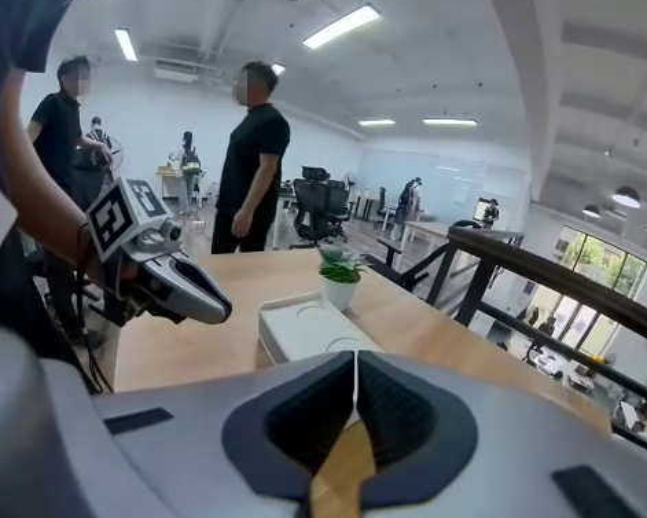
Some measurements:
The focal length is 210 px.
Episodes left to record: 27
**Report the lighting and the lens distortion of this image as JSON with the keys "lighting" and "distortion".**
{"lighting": "bright indoor ceiling lights with daylight from windows", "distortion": "strong wide-angle curvature"}

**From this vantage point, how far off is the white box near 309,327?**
around 0.38 m

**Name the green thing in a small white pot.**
It is a small potted plant.

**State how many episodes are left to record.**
There are 27 episodes left to record.

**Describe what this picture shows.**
A wide-angle view from a gripper shows a wooden table with a potted plant and a white tray on it, in a bright indoor workspace where several people are standing.

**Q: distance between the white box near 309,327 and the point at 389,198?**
around 6.01 m

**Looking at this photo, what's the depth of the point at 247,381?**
around 0.07 m

